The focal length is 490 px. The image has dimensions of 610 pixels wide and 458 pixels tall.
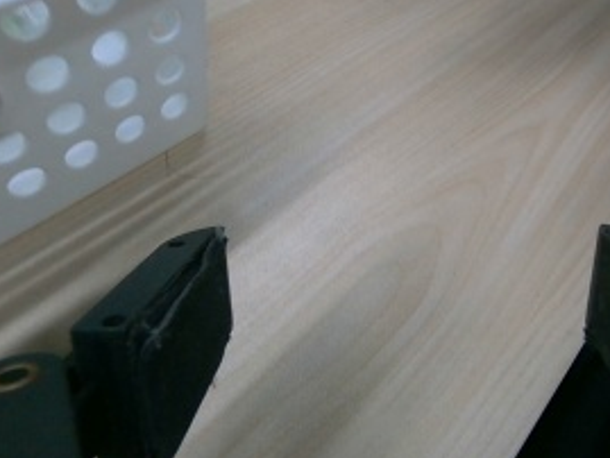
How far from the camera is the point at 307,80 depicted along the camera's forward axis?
199 millimetres

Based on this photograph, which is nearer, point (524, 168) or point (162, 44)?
point (162, 44)

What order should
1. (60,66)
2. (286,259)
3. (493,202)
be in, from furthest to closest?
(493,202)
(286,259)
(60,66)

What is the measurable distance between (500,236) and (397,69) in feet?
0.284

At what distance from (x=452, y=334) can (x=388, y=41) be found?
0.134 metres

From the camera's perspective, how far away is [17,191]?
138mm

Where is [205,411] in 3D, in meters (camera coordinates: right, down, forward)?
(-0.026, 0.048, 0.135)

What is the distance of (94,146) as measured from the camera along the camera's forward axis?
144 mm

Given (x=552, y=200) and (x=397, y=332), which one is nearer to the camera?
(x=397, y=332)

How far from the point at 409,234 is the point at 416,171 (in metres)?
0.028

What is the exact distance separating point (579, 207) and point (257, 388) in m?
0.139

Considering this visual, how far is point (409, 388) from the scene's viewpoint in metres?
0.143

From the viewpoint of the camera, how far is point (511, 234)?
173mm

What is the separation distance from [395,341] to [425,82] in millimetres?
115

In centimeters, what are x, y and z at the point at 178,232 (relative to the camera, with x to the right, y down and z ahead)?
(-3.9, 0.1, 16.0)

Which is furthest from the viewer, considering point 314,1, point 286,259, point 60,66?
point 314,1

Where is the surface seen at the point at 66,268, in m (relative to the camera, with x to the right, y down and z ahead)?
(-0.067, 0.011, 0.150)

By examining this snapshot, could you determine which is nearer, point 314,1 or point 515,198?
point 515,198

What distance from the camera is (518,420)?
0.141 m

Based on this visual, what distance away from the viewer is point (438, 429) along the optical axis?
0.138m

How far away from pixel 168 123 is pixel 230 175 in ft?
0.084

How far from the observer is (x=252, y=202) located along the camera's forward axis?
16.8 cm

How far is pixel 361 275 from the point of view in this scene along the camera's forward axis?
6.25 inches
